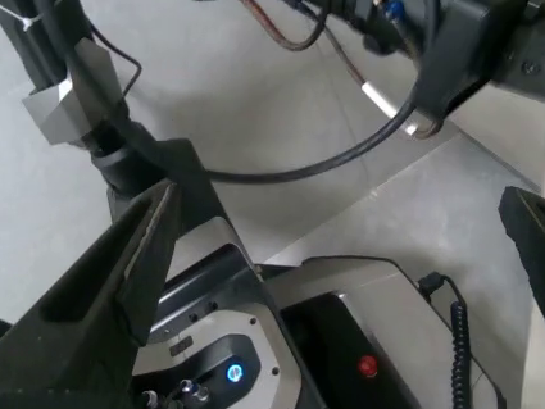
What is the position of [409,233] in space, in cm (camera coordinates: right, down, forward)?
(29.9, 6.4, 89.0)

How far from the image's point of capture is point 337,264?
80.5 cm

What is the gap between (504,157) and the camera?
2.616 feet

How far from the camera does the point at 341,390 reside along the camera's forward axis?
68.5 cm

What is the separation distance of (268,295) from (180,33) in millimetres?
416

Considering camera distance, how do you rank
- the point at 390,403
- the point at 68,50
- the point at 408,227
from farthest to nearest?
the point at 408,227
the point at 390,403
the point at 68,50

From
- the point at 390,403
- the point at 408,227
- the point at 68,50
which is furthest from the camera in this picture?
the point at 408,227

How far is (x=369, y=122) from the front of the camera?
88.6 centimetres

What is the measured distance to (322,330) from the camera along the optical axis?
745 mm

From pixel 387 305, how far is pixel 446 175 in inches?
14.37

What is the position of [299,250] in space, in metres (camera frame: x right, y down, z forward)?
(0.067, 0.112, 1.017)

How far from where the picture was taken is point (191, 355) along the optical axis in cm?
51.7

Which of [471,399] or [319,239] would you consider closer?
[471,399]

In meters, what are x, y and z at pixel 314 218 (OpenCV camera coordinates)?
(0.104, 0.035, 1.018)

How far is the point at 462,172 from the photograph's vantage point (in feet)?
2.979

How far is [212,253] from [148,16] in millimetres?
362

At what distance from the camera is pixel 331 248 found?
97.2 centimetres

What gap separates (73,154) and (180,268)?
0.300 m

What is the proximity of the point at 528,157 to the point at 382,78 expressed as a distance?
0.312 m

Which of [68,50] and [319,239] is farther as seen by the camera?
[319,239]

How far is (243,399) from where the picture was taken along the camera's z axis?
0.494 m

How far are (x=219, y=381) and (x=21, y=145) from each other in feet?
1.486
